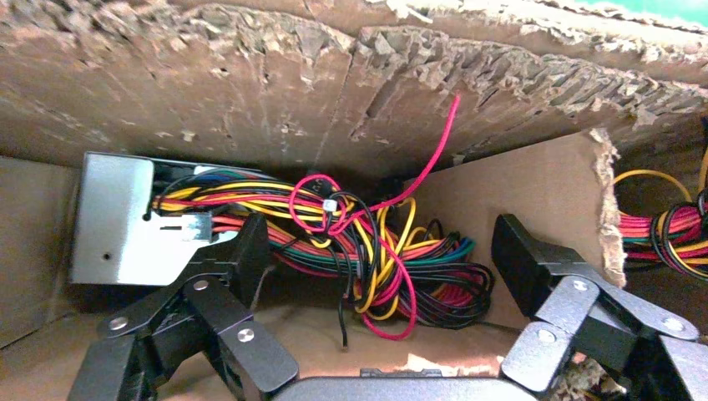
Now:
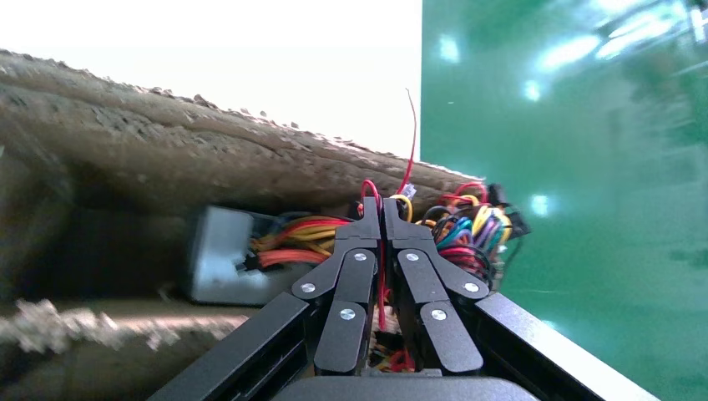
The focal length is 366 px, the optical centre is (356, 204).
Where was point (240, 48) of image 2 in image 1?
out of view
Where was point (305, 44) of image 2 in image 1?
out of view
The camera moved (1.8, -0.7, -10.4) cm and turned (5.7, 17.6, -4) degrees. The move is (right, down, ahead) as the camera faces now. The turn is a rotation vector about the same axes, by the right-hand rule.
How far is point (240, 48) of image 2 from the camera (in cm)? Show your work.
In image 1: out of view, so can't triangulate
Estimated depth ≈ 48.4 cm
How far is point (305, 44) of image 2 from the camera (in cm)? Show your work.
In image 1: out of view, so can't triangulate
Estimated depth ≈ 53.6 cm
